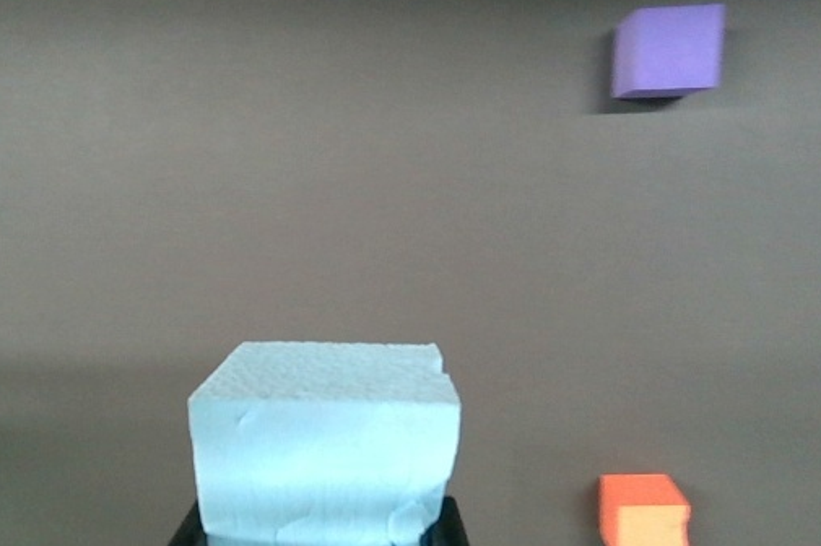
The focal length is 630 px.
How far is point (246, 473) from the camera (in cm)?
14.4
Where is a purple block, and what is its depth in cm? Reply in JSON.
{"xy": [665, 46], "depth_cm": 48.2}
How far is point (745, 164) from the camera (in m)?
0.542
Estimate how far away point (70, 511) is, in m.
0.708
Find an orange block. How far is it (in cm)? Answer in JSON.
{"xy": [644, 509], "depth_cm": 55.9}
